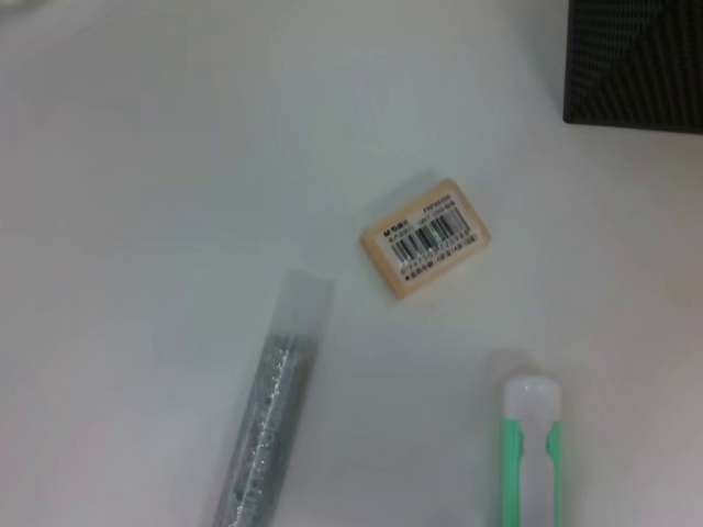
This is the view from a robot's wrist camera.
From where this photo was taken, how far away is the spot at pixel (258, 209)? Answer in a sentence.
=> The depth at the spot at pixel (258, 209) is 0.198 m.
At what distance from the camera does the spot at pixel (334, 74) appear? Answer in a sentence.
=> The depth at the spot at pixel (334, 74) is 0.206 m.
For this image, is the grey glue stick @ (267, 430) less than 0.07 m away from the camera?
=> nope
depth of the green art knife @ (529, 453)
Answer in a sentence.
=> Along the camera's viewing axis, the green art knife @ (529, 453) is 0.180 m out.
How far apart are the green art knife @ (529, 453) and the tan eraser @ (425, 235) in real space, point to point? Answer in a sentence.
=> Measured in 3D, the distance from the green art knife @ (529, 453) to the tan eraser @ (425, 235) is 0.065 m.
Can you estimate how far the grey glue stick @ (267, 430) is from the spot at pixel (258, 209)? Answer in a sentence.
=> The 3D distance between the spot at pixel (258, 209) and the grey glue stick @ (267, 430) comes to 0.064 m.
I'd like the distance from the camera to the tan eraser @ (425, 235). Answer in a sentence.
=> The tan eraser @ (425, 235) has a depth from the camera of 0.187 m.
